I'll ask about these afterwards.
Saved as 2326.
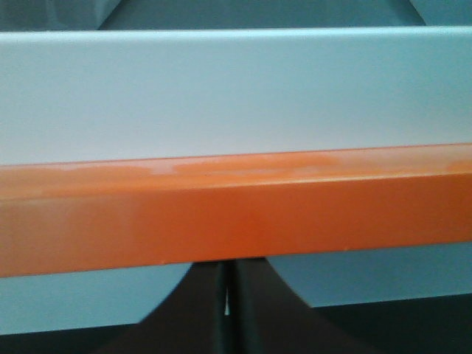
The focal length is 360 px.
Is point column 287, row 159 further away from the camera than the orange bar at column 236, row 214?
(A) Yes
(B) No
A
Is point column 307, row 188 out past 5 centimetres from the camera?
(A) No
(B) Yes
B
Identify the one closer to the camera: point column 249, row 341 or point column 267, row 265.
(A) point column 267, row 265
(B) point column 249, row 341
B
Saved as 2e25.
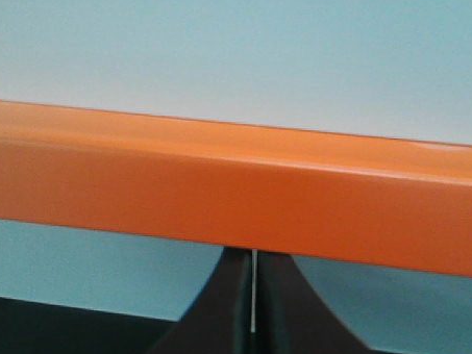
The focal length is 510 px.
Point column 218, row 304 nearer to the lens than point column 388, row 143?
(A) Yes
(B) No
A
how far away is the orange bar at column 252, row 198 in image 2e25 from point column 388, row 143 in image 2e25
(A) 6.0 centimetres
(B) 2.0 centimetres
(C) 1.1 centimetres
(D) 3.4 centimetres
D
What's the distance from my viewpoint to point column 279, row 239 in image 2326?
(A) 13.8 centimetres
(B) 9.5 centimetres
B
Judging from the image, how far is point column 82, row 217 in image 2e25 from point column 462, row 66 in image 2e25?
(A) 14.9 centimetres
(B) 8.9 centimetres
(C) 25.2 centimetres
B
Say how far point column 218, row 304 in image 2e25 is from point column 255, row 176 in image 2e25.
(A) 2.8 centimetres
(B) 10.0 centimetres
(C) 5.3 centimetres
A
